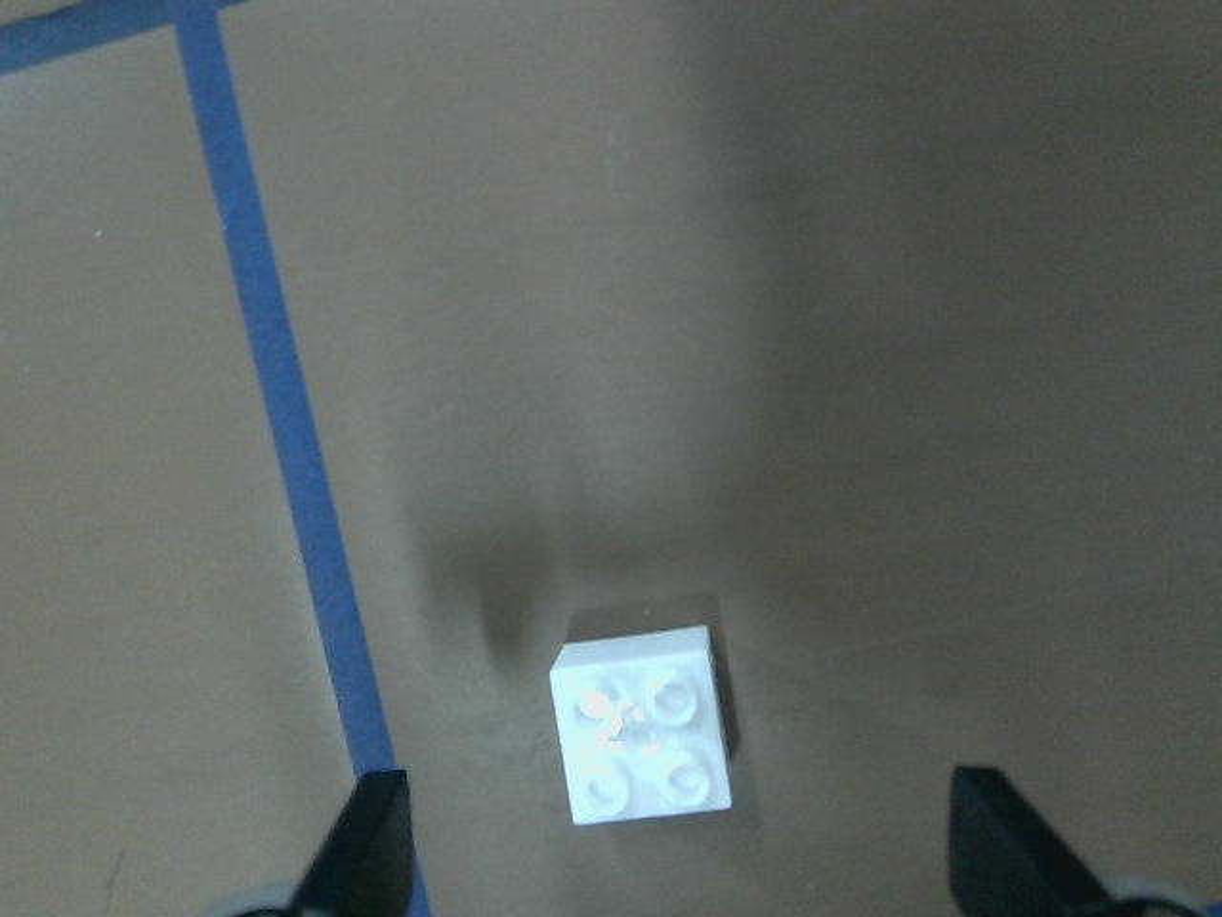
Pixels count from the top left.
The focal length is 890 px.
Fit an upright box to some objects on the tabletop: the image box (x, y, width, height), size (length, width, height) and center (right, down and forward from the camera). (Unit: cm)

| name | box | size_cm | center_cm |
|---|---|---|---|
| white toy brick | [550, 627, 181, 198] | [3.4, 3.2, 2.0] | [0.6, 5.4, 18.3] |

